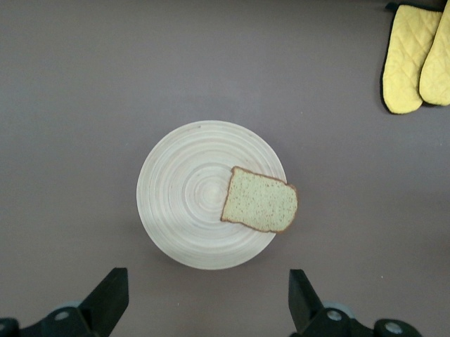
* **the bread width (real):** 138 millimetres
* **distance between the brown crust @ (x=222, y=219) and the bread @ (x=261, y=203):** 87 millimetres
